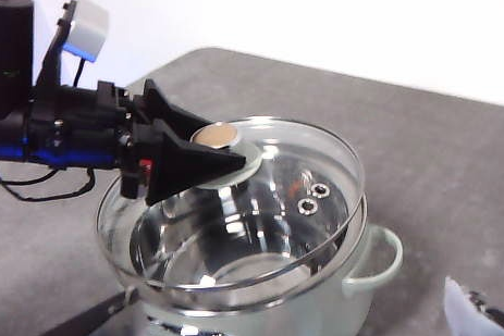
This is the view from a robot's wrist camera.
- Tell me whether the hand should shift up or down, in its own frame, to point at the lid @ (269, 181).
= down
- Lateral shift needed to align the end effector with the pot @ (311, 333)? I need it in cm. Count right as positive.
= 1.2
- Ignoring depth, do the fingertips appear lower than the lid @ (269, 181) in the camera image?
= yes
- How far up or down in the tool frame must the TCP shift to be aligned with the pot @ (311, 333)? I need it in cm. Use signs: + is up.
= -17.1
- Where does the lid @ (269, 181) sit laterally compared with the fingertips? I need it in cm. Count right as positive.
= -3.0
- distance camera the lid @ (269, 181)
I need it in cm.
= 52.1
